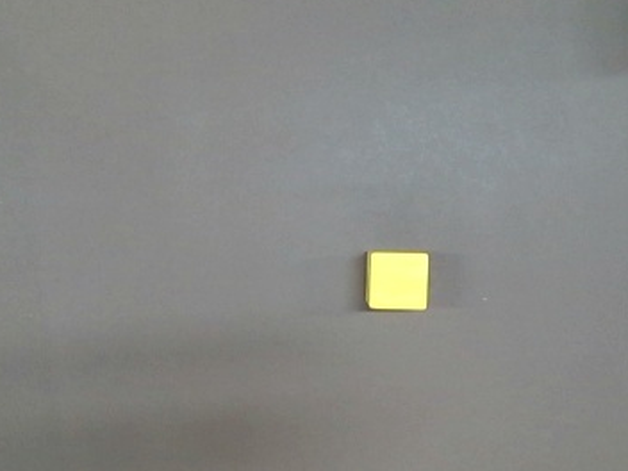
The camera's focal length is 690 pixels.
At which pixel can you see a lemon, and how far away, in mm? I can't see the lemon here.
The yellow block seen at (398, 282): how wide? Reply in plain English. 56 mm
